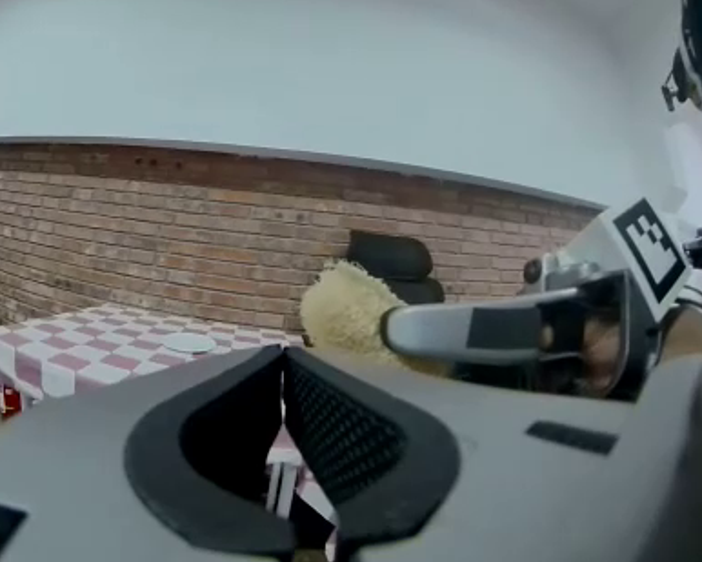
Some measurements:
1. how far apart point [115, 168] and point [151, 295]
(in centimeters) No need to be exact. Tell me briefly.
59 cm or so.
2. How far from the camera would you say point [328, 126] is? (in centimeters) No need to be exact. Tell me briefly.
The camera is 91 cm from point [328, 126].
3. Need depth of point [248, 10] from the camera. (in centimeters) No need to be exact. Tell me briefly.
Around 78 cm.
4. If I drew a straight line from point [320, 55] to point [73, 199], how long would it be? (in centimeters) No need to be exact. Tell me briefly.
Roughly 128 cm in a straight line.
